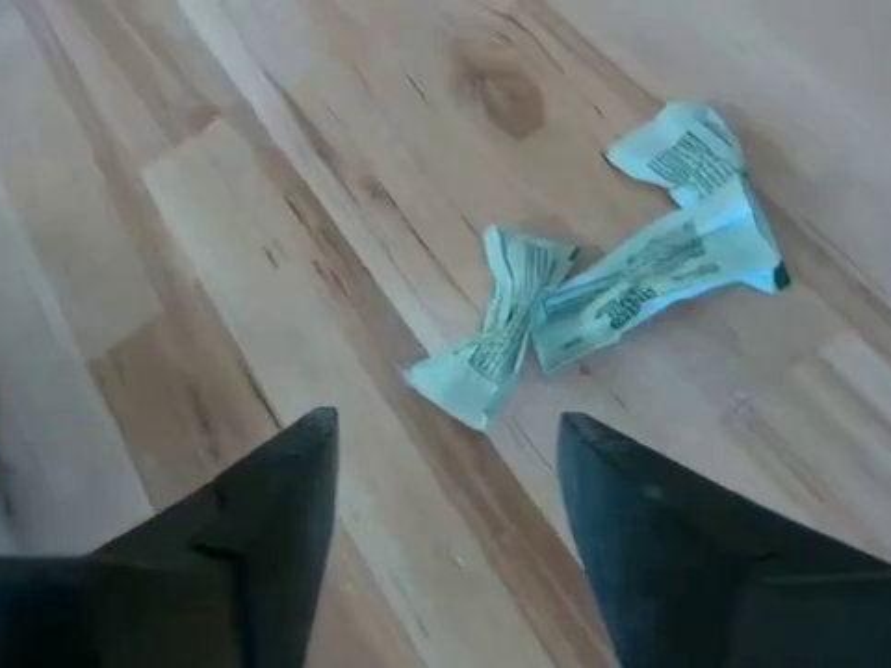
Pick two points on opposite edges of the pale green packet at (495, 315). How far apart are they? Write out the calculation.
Actual span ≈ 5.3 cm
Edges: (443, 409), (538, 239)
Apparent span = sqrt((538 - 443)^2 + (409 - 239)^2) = 195 px
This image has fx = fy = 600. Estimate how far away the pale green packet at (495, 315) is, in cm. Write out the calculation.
Depth = focal length * actual span / apparent span = 600 * 5.3 / 195 = 16.3 cm
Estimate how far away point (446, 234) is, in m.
0.176
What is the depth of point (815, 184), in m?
0.159
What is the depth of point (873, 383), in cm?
14.3
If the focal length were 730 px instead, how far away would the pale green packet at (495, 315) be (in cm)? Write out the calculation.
Depth = focal length * actual span / apparent span = 730 * 5.3 / 195 = 19.8 cm
